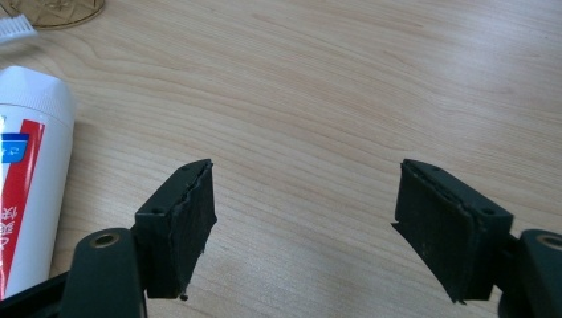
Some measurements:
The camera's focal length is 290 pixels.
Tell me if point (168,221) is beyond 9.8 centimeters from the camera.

no

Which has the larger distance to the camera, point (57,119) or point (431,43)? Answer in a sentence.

As for point (57,119) and point (431,43), the farther away is point (431,43).

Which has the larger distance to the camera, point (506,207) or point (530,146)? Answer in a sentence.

Of point (506,207) and point (530,146), the one farther from the camera is point (530,146).

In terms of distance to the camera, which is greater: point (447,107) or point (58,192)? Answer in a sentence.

When point (447,107) and point (58,192) are compared by camera distance, the farther is point (447,107).

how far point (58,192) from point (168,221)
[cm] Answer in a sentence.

The vector from point (58,192) to point (168,221) has a length of 9.7 centimeters.

